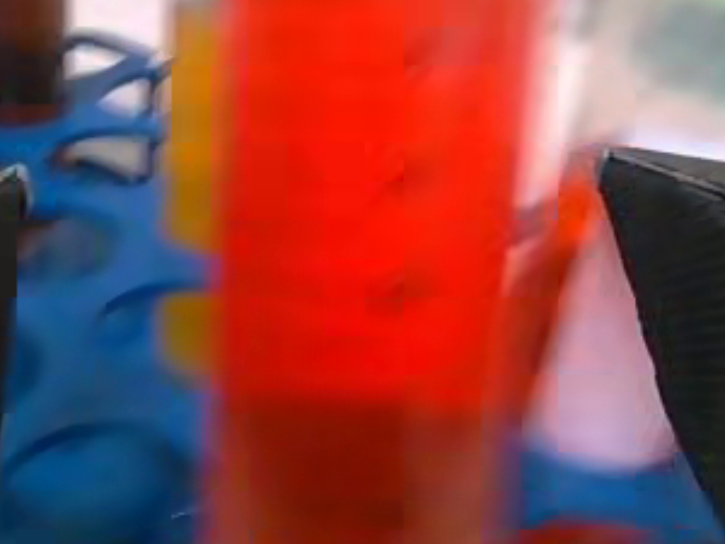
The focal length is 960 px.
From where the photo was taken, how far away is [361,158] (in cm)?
8.9

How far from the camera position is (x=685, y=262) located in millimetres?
89

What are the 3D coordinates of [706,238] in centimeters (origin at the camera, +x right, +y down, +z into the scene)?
(2.9, -0.3, 8.5)

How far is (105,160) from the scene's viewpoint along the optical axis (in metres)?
0.21

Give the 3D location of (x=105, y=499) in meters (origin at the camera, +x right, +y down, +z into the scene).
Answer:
(-0.034, 0.030, 0.125)

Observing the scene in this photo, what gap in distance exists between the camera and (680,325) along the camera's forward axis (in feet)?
0.29

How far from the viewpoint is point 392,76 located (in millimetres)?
87

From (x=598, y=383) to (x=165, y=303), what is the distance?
6.9cm

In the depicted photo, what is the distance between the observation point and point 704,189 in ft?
0.29

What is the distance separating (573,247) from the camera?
0.13 metres

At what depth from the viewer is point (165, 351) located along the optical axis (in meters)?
0.15

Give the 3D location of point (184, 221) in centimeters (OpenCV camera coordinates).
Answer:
(-3.2, -0.9, 17.1)

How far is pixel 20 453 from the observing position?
0.411 feet

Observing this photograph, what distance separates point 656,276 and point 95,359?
0.275ft
